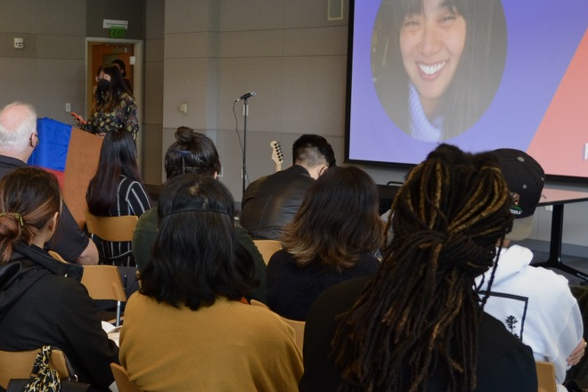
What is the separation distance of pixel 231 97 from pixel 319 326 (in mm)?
9876

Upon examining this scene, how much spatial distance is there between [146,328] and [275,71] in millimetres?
8844

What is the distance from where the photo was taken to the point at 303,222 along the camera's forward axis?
9.87ft

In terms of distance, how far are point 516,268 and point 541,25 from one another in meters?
6.40

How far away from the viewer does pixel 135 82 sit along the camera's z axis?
1390 centimetres

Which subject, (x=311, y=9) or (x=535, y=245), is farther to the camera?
(x=311, y=9)

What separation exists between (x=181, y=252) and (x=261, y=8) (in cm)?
912

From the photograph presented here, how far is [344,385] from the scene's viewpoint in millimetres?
1678

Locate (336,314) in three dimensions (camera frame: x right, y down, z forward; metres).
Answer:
(0.09, 0.24, 1.76)

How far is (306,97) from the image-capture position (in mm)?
10628

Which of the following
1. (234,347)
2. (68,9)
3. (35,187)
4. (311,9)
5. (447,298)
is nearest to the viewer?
(447,298)

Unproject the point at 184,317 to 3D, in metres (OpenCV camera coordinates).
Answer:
(-0.29, 0.32, 2.27)

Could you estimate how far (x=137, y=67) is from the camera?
13.8 meters

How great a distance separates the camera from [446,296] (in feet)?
5.14

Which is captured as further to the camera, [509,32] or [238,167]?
[238,167]

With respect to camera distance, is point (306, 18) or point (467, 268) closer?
point (467, 268)

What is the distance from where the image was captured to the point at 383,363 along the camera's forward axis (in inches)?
62.2

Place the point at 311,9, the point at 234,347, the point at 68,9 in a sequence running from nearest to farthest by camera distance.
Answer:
the point at 234,347 < the point at 311,9 < the point at 68,9

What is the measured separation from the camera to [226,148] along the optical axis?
1163cm

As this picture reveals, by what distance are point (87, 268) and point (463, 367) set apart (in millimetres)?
2464

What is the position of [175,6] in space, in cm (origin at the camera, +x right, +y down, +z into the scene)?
(-163, -262, 1193)

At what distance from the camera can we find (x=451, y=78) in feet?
29.8

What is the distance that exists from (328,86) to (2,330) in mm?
8091
